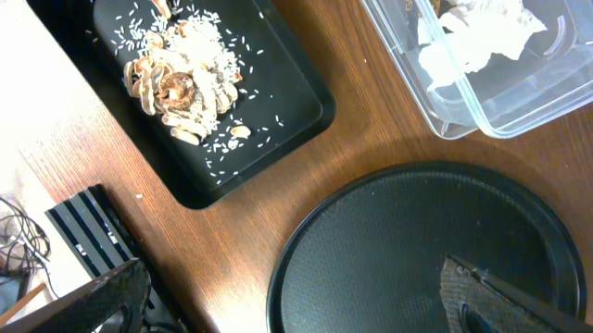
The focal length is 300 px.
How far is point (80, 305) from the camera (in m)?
0.066
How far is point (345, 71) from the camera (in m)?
0.321
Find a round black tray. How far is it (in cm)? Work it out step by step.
Location: (421, 212)
Edge pixels: (285, 248), (574, 246)
Size in the image = √((574 − 285)² + (248 − 246)²) = 289 px
Actual size ≈ 32.5 cm
Depth = focal length × actual size / size in the image = 300 × 32.5 / 289 = 33.7 cm
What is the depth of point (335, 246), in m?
0.352
